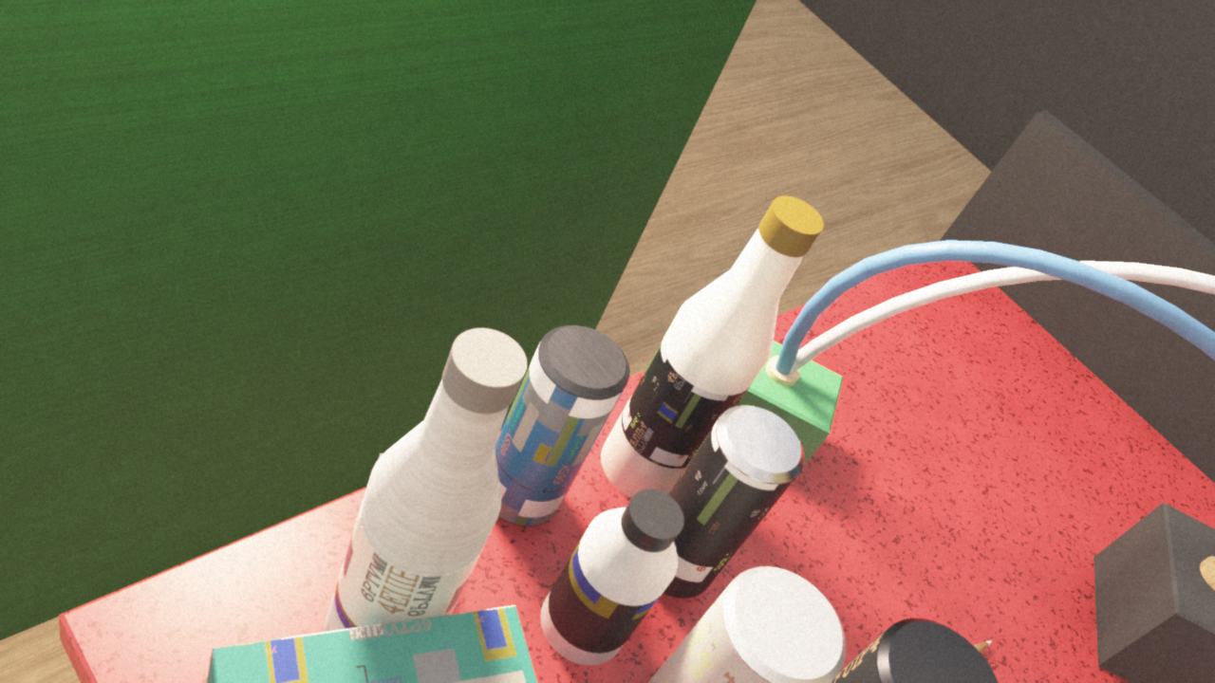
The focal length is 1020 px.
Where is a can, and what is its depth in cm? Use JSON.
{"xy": [730, 491], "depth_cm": 55.6}
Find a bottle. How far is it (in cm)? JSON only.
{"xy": [613, 578], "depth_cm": 52.6}
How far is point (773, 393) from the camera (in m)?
0.699
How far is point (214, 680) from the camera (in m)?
0.432
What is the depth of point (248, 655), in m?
0.443
